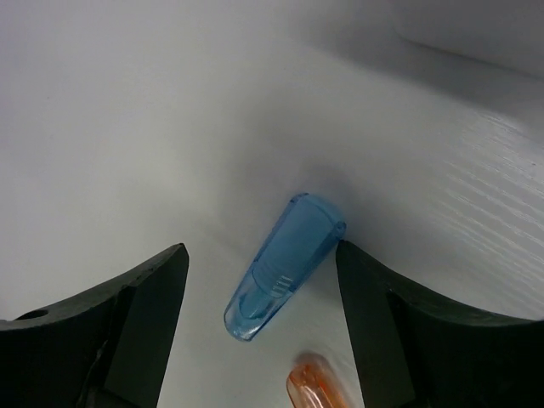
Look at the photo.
<question>How far does the short translucent blue marker at (285,263) lie from the point of view of this shot in centimetres? No need to be exact.</question>
<answer>Approx. 15 centimetres.</answer>
